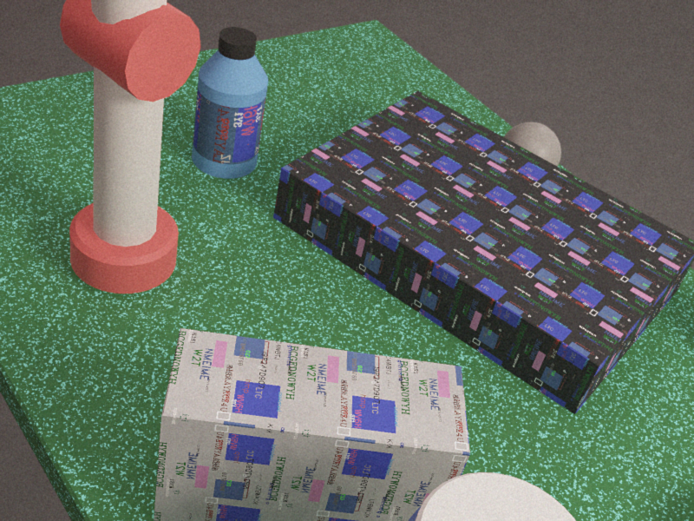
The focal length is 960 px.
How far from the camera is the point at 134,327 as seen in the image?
2.213ft

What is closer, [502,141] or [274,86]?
[502,141]

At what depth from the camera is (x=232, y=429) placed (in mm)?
505

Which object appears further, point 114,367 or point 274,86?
point 274,86

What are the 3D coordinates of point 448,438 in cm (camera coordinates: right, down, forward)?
(5.5, 9.7, 52.0)

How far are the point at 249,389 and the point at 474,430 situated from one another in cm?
20.2

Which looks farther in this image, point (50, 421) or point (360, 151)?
point (360, 151)

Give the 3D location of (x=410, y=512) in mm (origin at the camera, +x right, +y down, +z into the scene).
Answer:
(37, 145, 551)

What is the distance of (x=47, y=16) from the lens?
2.609 metres

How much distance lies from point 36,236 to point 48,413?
0.569 ft

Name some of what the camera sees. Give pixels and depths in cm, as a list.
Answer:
- box [304,432]: 50.6 cm
- bottle [230,107]: 77.7 cm

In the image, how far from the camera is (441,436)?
20.49 inches

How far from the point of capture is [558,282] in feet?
2.335

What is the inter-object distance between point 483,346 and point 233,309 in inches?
7.35

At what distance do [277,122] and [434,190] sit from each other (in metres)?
0.202

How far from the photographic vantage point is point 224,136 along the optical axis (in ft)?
2.611

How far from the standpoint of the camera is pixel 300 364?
542mm

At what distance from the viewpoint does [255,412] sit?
51.1 cm
